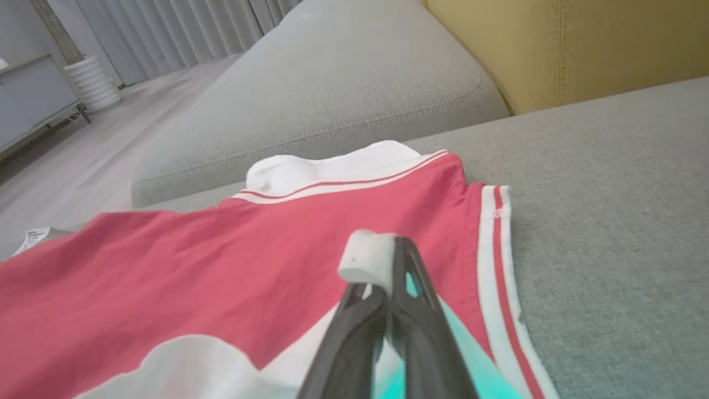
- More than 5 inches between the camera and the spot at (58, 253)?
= Yep
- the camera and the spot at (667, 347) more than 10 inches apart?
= Nope
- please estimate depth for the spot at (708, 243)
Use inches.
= 5
